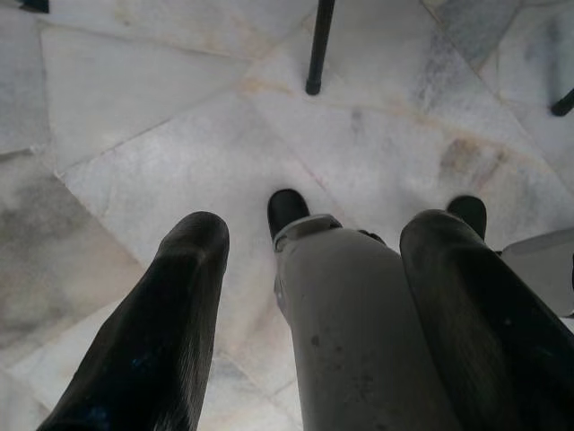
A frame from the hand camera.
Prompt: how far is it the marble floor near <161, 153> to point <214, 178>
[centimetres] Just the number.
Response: 9.3

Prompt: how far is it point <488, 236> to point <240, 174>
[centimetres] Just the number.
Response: 43.2

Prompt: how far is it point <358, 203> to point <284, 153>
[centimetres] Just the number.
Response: 14.7

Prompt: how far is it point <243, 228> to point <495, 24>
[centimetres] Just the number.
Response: 52.1

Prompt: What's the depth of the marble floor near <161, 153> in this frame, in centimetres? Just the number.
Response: 57.7

